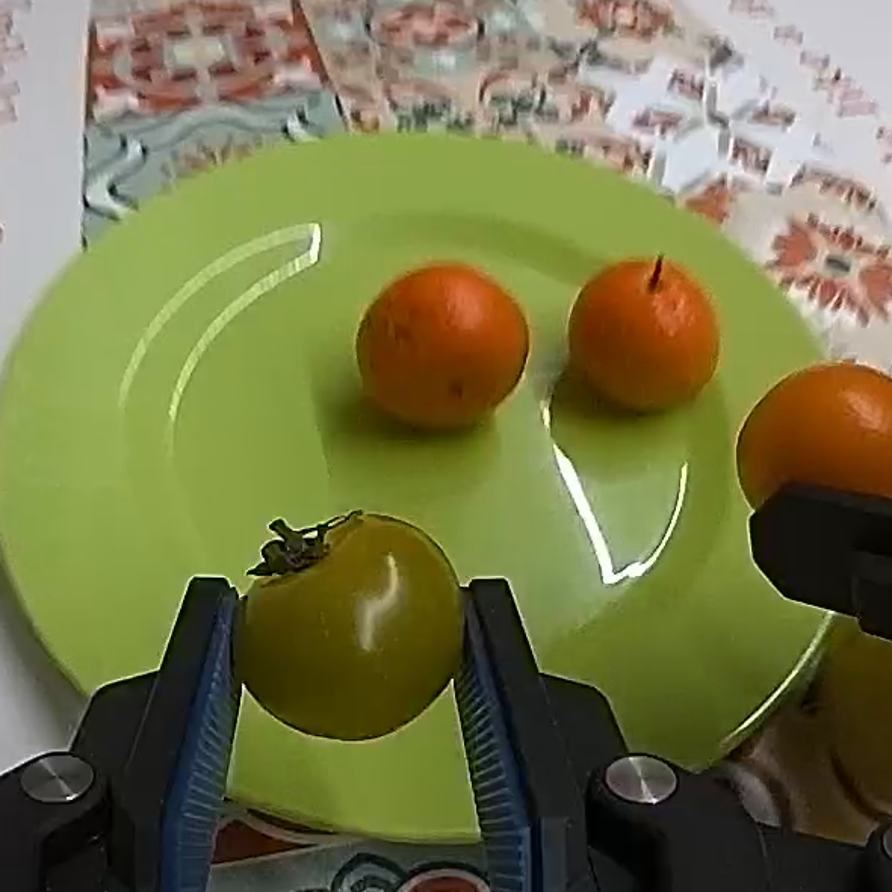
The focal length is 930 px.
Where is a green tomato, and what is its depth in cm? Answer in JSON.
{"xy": [354, 629], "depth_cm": 10.1}
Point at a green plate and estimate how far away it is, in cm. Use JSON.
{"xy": [117, 402], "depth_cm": 23.4}
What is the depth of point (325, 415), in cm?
24.2
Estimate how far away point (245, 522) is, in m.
0.221
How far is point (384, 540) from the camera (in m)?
0.109
